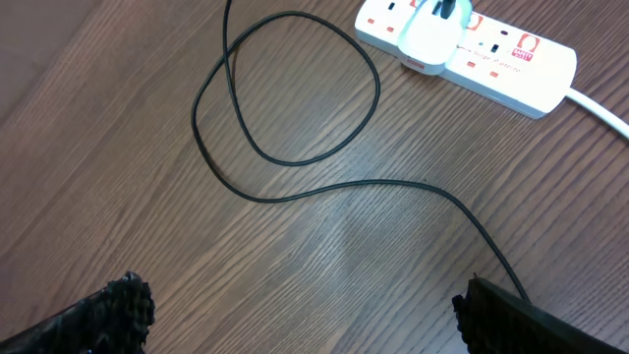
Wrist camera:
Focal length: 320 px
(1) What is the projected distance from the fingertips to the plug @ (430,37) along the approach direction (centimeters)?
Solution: Roughly 24.2 centimeters.
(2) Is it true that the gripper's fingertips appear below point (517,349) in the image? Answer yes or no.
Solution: No.
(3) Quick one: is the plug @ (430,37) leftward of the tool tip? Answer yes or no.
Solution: No.
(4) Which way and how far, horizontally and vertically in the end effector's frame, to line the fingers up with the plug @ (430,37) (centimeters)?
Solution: 10.6 centimeters right / 6.5 centimeters up.
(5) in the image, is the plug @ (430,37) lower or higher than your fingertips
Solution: Higher.
